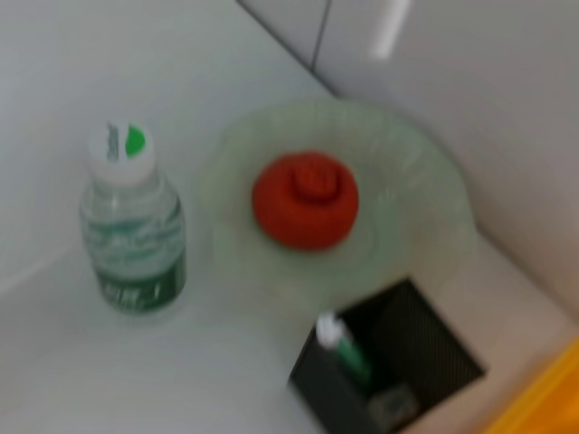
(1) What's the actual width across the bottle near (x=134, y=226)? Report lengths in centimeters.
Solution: approx. 5.6 centimeters
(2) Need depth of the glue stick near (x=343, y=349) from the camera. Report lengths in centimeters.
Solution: approx. 31.4 centimeters
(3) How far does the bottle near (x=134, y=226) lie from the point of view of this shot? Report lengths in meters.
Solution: approx. 0.296 meters
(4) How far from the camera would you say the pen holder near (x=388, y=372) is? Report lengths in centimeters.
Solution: approx. 39.2 centimeters
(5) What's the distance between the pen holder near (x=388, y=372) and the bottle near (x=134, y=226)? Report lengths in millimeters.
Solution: approx. 209 millimeters
